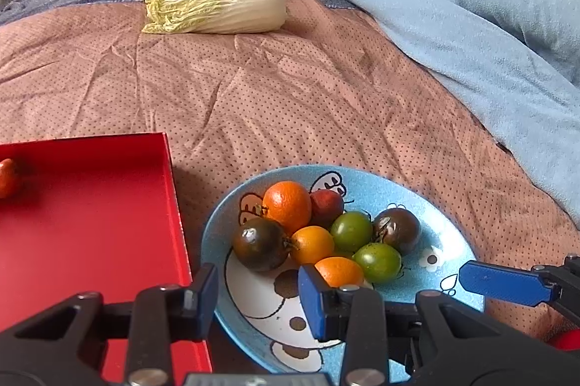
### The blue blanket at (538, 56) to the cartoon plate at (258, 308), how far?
0.534m

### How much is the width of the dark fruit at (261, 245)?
0.036m

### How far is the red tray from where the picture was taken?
0.260m

